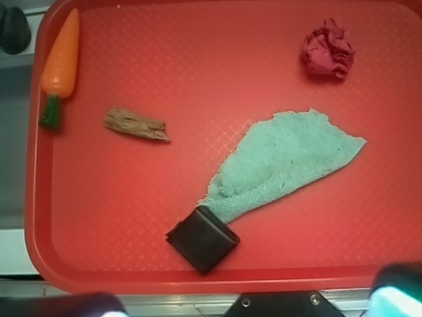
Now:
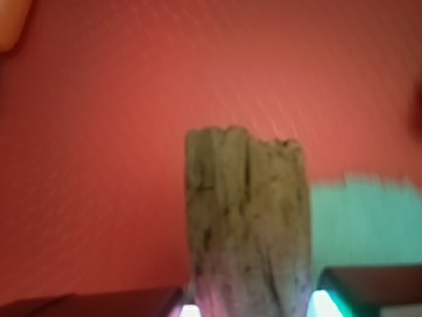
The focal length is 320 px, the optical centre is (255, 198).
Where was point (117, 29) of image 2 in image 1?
[129, 71]
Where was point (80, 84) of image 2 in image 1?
[114, 104]
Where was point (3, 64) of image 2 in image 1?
[66, 103]
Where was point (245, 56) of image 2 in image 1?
[202, 67]
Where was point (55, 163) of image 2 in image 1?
[106, 152]
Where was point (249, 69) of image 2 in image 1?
[206, 73]
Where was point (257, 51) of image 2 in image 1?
[208, 63]
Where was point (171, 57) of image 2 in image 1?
[162, 78]
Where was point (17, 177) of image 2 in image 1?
[84, 165]
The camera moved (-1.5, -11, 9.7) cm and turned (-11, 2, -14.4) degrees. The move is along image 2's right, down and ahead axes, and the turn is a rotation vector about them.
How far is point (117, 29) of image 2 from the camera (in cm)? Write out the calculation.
Match in image 1: (129, 71)
Lens distortion: too large to triangulate
Depth by eye ≈ 16.3 cm
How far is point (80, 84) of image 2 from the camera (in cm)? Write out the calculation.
Match in image 1: (114, 104)
Lens distortion: too large to triangulate
Depth by eye ≈ 16.6 cm
